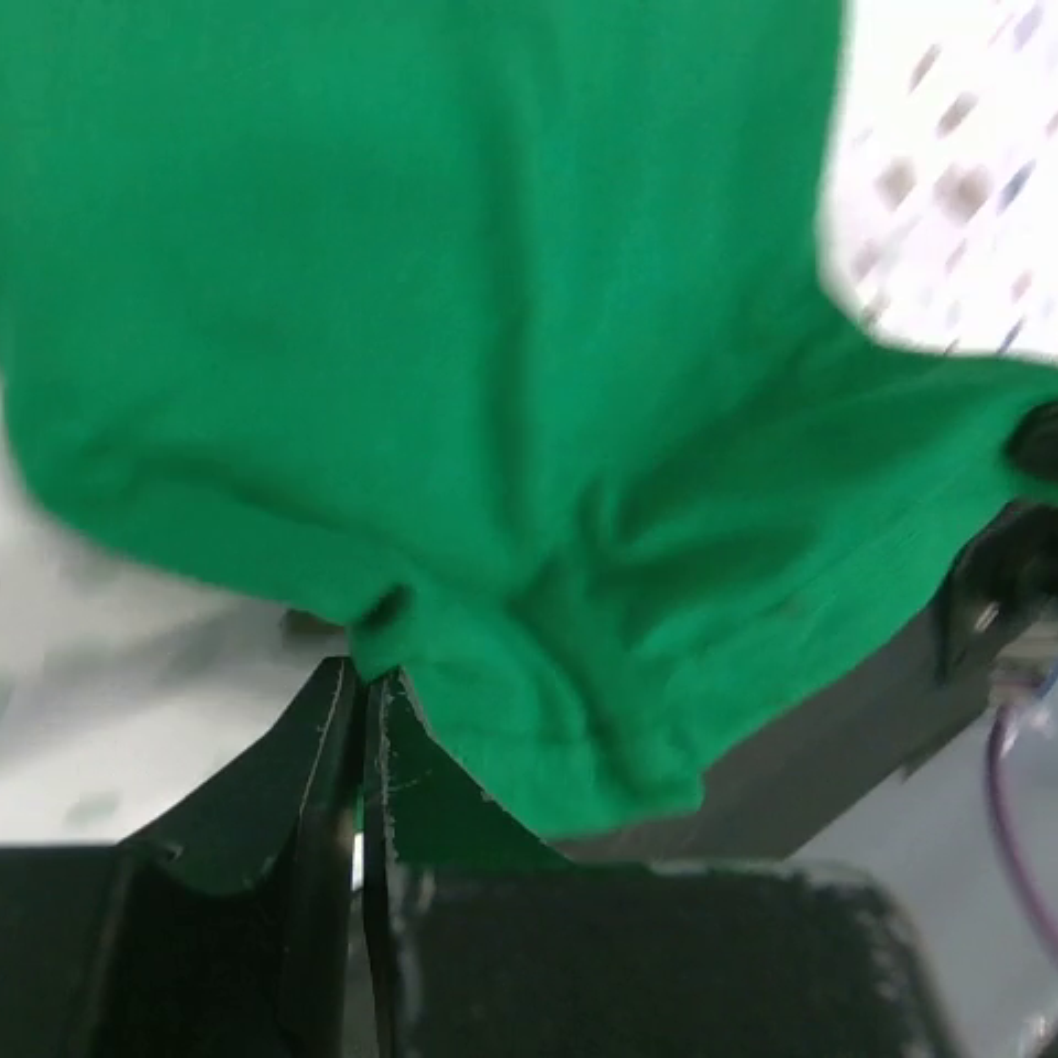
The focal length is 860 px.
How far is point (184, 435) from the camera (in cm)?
15.7
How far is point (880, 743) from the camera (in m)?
0.357
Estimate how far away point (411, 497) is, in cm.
18.6
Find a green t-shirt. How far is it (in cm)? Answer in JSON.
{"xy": [408, 320], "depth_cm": 17.9}
